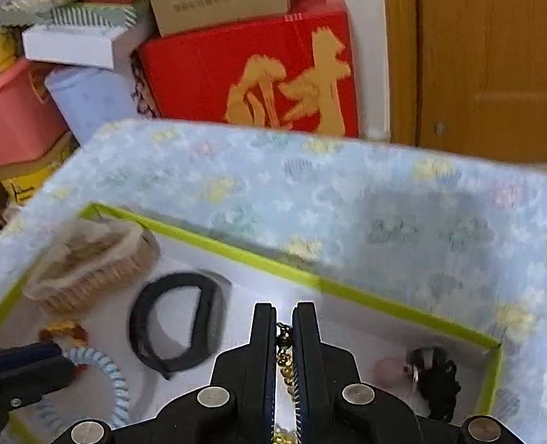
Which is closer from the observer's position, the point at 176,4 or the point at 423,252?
the point at 423,252

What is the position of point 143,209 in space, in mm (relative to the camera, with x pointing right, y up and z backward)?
(-104, 10, -313)

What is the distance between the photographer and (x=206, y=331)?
205 mm

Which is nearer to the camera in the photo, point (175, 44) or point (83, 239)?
point (83, 239)

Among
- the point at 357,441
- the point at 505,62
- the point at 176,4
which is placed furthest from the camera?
the point at 505,62

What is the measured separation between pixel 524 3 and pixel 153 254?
2.821 ft

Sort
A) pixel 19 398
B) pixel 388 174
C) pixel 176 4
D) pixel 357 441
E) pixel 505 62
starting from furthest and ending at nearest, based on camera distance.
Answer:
pixel 505 62 > pixel 176 4 > pixel 388 174 > pixel 19 398 > pixel 357 441

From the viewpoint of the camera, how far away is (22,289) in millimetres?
225

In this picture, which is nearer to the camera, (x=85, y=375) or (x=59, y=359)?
(x=59, y=359)

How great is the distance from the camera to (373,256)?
241mm

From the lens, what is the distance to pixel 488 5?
0.663m

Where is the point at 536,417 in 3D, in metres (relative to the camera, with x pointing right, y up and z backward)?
(0.129, -0.098, -0.152)

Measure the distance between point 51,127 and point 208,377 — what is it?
0.781m

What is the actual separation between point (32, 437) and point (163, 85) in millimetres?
694

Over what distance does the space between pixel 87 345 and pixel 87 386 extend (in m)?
0.028

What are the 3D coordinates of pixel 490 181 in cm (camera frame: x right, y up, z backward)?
(15.7, 2.8, -26.2)

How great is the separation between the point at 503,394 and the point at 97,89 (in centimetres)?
74.3

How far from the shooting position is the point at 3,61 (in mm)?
638

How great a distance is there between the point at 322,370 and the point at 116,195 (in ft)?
0.958

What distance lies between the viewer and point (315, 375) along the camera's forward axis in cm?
8.7

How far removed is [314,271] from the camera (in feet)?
0.796

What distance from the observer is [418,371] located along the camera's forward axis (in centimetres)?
17.0

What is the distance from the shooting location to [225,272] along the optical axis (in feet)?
0.783
